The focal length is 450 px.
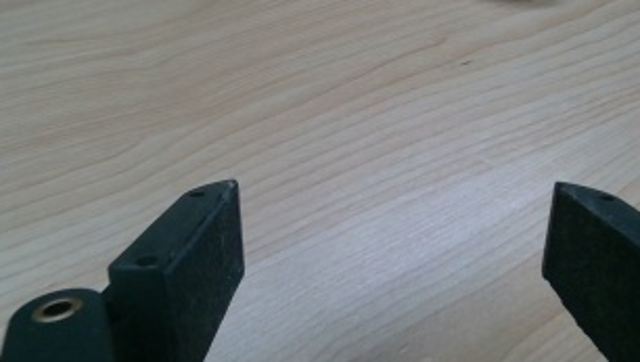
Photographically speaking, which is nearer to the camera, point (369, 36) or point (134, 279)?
point (134, 279)

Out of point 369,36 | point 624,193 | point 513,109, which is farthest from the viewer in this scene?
point 369,36

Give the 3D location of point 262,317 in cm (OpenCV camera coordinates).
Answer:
(-1.8, 4.3, 14.3)

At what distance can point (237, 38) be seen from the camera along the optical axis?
23.4cm

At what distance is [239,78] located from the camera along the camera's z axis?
0.705 feet

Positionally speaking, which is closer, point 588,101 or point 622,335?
point 622,335

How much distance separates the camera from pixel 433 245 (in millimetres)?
156

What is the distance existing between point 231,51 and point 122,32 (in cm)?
6.0

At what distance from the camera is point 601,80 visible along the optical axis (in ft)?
0.686

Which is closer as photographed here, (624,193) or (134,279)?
(134,279)

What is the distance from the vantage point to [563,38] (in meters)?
0.231

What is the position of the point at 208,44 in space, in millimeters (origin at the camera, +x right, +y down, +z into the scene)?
(-56, -68, 231)

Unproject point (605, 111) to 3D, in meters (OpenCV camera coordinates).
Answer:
(0.129, -0.031, 0.196)

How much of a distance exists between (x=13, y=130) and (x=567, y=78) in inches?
9.83

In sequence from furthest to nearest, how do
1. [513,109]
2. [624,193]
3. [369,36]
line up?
[369,36], [513,109], [624,193]

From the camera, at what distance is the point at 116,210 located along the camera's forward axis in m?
0.170

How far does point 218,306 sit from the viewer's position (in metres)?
0.088

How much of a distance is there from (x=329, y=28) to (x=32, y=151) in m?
0.148

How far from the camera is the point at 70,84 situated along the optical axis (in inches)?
8.46

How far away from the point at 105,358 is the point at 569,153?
18.3 centimetres

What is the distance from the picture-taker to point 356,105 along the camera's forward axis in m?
0.202

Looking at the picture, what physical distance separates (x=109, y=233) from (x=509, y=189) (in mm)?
148

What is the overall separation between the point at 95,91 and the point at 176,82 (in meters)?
0.036
